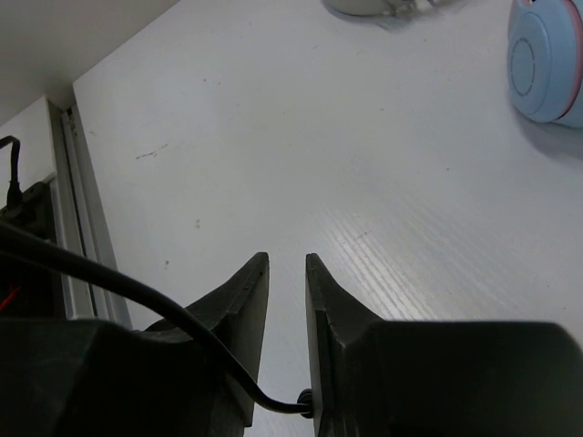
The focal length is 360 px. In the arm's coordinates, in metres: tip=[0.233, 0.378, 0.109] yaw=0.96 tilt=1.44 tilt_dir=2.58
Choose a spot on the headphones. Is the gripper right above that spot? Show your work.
Headphones: at (545, 29)
Spot straight below the gripper: (343, 319)
Error right in the image ~ 0.136 m
Error up in the image ~ 0.120 m
Image right, in the arm's axes = (cos(yaw), sin(yaw)) = (cos(0.96), sin(0.96)) = (0.574, 0.819)
Image up, in the arm's axes = (-sin(yaw), cos(yaw)) = (-0.819, 0.574)
Move = error right * image right + error up * image up = 0.136 * (0.574, 0.819) + 0.120 * (-0.819, 0.574) = (-0.020, 0.180) m
Target = tip + move = (0.233, 0.378) + (-0.020, 0.180) = (0.213, 0.558) m
Distance to move = sqrt((-0.020)**2 + 0.180**2) = 0.181 m
Lined up (within 0.02 m)? 0.181 >= 0.02, so no
